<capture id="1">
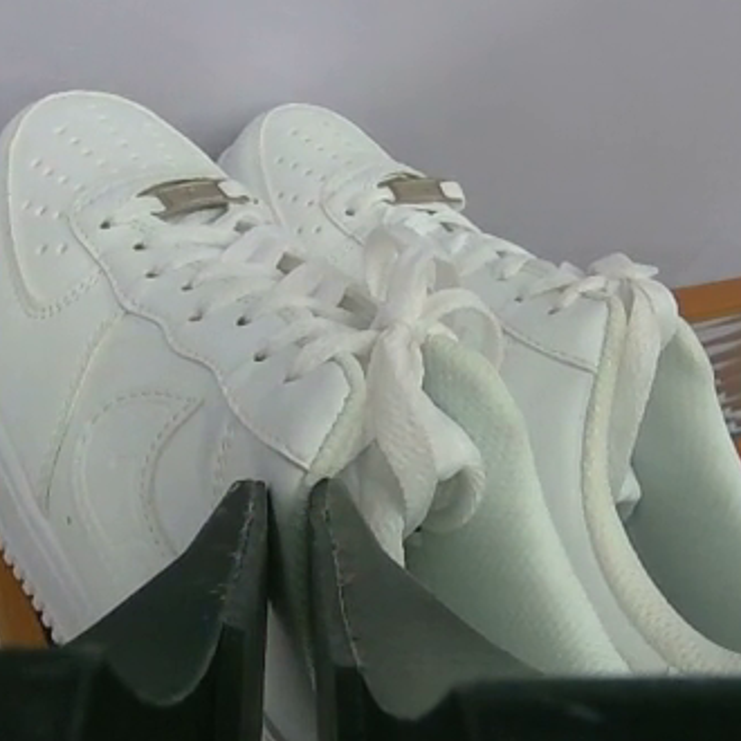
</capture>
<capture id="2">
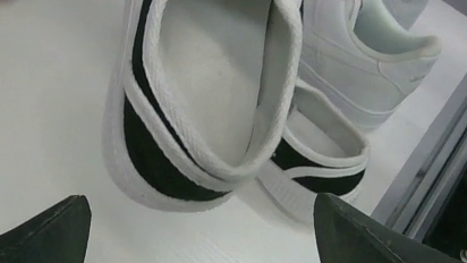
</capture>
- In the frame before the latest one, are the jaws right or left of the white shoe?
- right
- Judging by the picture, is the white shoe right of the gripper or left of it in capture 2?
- right
